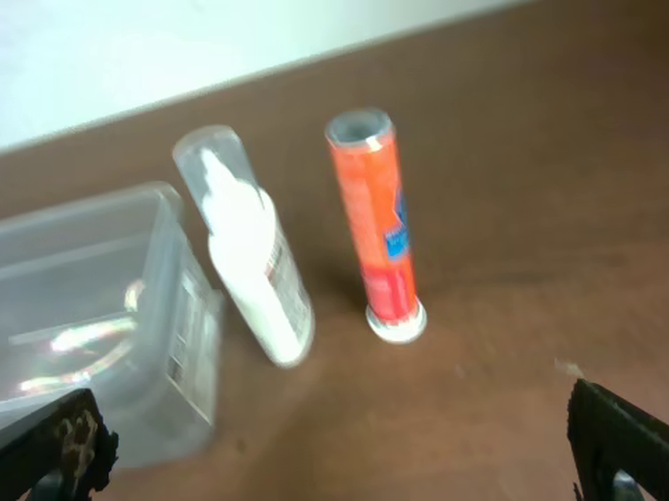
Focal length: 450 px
How far back from the lens is pixel (495,20), in inches? A rough figure will do. Say it as you would aloud.
=> Twenty-two inches.
How far back from the lens is pixel (169,146), in inches? A rough figure will do. Say it as you would aloud.
=> Twenty inches.
How far back from the lens is pixel (243,89), in inches? A rough figure will do. Say it as you would aloud.
=> Twenty-two inches.
How far back from the lens is pixel (423,437), in inches? A rough figure will do. Say it as you would aloud.
=> Nine inches.
How far back from the lens is pixel (108,208), in inches? A rough figure will do. Say it as you would aloud.
=> Eleven inches.
How far back from the lens is pixel (78,107), in inches? A rough figure will do. Say it as you would aloud.
=> Twenty-three inches.
